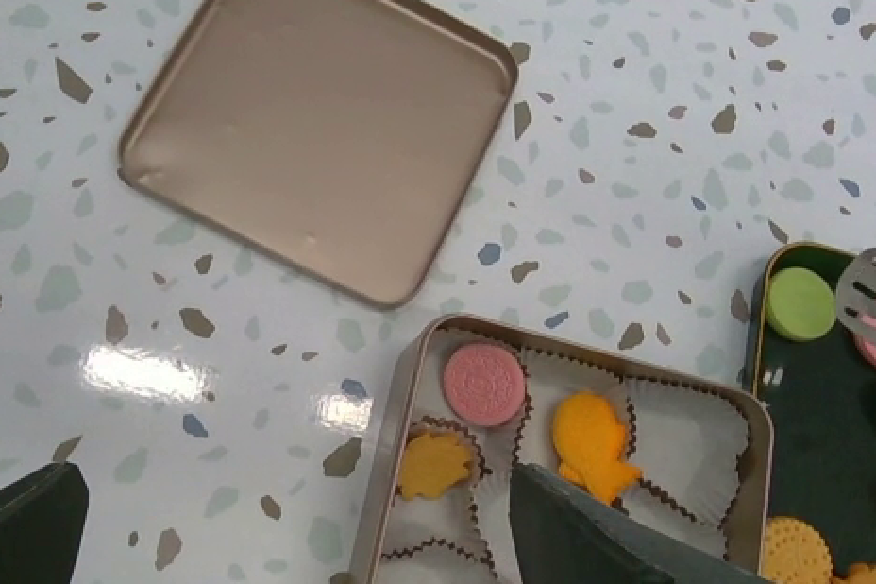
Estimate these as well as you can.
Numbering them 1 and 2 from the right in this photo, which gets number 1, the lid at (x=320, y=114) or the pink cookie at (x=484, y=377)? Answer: the pink cookie
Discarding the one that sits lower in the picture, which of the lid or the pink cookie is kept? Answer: the lid
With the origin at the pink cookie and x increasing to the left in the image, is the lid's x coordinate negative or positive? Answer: positive
